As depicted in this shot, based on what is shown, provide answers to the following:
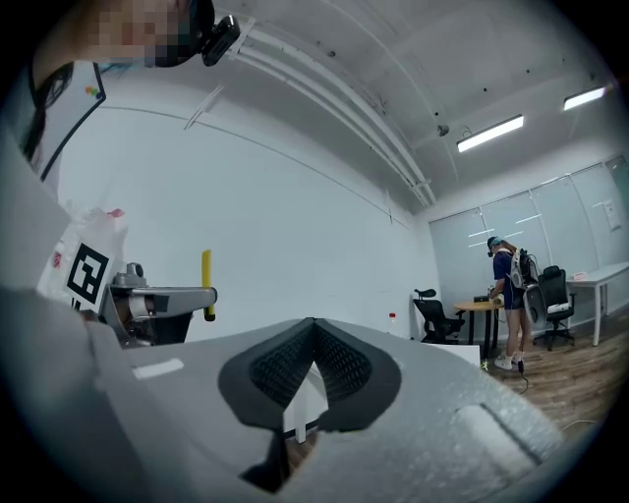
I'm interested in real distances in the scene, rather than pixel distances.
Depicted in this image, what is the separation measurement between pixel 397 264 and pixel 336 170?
141.6 centimetres

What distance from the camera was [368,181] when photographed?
1872 mm

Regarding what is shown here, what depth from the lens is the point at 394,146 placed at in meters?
1.57

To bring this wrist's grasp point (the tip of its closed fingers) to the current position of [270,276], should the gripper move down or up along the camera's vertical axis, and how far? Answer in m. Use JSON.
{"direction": "down", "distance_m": 0.117}

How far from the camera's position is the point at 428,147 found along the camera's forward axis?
205.1 centimetres

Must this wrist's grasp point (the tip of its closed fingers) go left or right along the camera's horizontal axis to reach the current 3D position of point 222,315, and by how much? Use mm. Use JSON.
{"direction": "left", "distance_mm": 453}

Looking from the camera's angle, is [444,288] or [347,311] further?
[444,288]

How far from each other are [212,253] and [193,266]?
0.382 ft

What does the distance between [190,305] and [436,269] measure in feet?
10.73

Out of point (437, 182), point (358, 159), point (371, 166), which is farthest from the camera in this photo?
point (437, 182)

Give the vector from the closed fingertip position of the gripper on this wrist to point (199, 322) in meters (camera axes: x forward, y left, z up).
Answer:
(0.446, 0.546, -0.306)

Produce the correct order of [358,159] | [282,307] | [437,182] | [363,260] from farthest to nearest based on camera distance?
[437,182], [358,159], [363,260], [282,307]

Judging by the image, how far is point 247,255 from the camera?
775mm

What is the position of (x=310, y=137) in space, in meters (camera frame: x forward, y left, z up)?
(1.395, 0.060, 1.195)

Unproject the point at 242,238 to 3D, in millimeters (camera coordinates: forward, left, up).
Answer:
(780, 410, 50)

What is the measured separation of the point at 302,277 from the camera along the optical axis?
37.60 inches

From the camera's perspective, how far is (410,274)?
2061mm

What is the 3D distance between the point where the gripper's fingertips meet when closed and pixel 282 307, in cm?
80.3

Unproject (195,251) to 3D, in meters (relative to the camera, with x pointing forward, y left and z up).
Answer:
(0.618, 0.597, -0.024)

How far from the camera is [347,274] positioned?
1.21 m

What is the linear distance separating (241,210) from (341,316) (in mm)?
1020

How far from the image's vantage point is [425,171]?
246.2 cm

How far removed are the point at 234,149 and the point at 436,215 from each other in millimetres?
3375

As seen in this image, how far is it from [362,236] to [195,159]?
149.6 centimetres

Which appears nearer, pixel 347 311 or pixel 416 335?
pixel 347 311

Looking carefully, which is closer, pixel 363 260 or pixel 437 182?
pixel 363 260

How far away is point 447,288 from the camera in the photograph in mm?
2103
